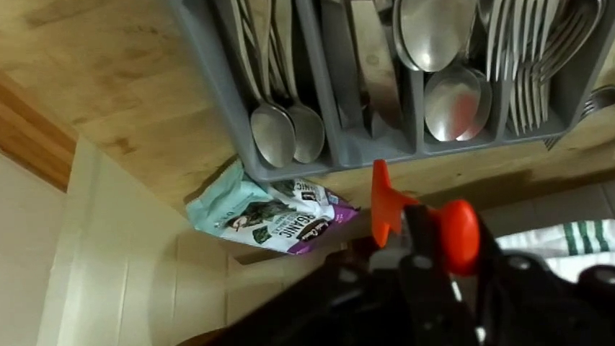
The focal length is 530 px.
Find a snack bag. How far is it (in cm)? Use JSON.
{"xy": [272, 209], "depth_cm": 47.5}
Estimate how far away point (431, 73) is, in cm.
36.5
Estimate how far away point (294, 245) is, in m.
0.537
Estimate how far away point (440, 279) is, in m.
0.119
